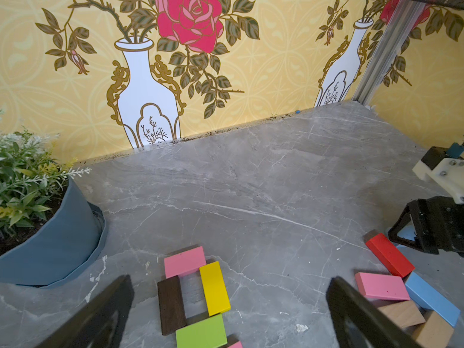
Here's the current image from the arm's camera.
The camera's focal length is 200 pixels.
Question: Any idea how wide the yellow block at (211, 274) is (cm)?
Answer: 2.9

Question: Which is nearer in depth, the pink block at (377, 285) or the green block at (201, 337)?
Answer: green block

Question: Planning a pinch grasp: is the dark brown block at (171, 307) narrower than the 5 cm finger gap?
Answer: yes

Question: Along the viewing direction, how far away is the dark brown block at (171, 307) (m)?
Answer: 0.264

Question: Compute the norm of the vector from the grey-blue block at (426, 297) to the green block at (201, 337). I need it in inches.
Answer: 12.1

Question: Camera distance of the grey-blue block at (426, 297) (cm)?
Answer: 27.4

